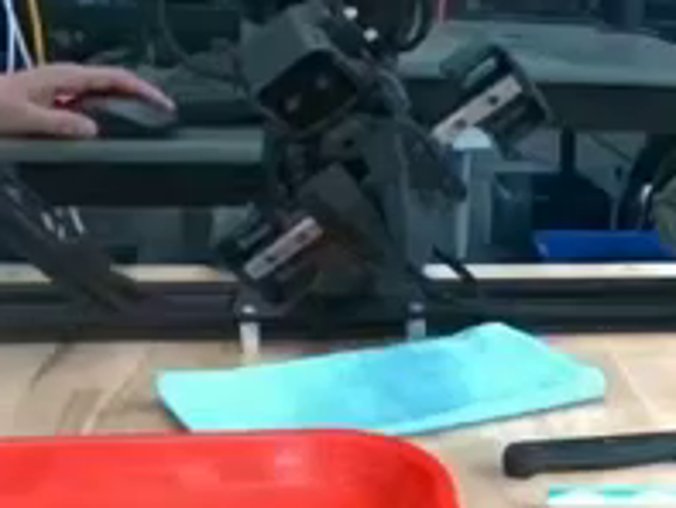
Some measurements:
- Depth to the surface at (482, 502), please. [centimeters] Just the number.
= 51.4
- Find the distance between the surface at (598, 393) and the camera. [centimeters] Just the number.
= 62.9
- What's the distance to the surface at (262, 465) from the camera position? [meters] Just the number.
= 0.537
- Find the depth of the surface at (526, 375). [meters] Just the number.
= 0.649
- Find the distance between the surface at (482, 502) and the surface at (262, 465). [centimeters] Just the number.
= 10.5
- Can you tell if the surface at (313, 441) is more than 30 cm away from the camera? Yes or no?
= Yes
